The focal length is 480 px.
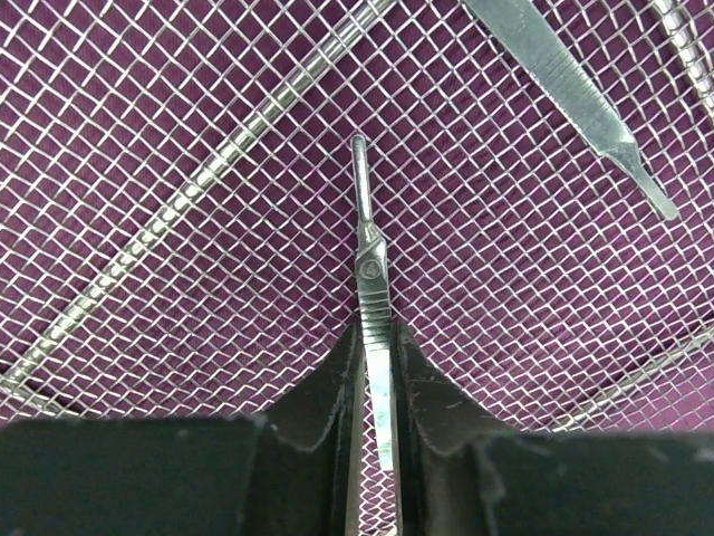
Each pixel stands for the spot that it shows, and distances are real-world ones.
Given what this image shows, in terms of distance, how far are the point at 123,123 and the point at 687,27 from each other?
141mm

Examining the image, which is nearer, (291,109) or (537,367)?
(291,109)

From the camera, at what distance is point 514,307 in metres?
0.156

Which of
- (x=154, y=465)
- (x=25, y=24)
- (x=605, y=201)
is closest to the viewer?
(x=154, y=465)

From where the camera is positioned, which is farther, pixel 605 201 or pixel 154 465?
pixel 605 201

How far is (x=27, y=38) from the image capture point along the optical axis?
108 mm

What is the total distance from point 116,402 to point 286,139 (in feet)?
0.348

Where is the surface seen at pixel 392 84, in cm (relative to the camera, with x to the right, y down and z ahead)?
(0.9, -4.5, 11.8)

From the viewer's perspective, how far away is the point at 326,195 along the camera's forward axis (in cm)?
13.2

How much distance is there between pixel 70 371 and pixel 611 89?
18.0 cm

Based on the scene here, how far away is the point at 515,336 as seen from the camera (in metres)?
0.162

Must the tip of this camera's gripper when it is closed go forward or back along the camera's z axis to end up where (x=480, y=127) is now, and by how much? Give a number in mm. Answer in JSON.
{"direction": "back", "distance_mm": 24}

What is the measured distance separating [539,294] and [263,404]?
10.2 centimetres

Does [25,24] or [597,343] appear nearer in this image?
[25,24]

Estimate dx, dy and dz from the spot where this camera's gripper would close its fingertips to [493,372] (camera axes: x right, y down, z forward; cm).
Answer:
(4.3, 1.8, 2.2)

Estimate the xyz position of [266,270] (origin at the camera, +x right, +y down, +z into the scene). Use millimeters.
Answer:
(-27, 1, 143)

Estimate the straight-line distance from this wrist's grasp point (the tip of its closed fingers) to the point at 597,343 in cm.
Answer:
8.1

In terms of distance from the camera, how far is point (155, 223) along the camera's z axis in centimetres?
13.3

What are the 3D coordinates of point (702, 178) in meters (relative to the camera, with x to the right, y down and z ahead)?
(0.102, -0.026, 0.137)

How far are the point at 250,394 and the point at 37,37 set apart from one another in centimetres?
11.6

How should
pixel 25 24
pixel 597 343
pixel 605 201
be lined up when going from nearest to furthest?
1. pixel 25 24
2. pixel 605 201
3. pixel 597 343

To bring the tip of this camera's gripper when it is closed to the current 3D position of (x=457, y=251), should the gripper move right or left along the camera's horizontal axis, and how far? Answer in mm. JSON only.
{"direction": "right", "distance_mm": 24}

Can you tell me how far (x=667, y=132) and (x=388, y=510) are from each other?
0.174 m

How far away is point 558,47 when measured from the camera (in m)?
0.113

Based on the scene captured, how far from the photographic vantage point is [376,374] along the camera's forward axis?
0.144 m

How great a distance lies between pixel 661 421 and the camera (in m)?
0.185

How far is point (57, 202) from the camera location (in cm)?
12.8
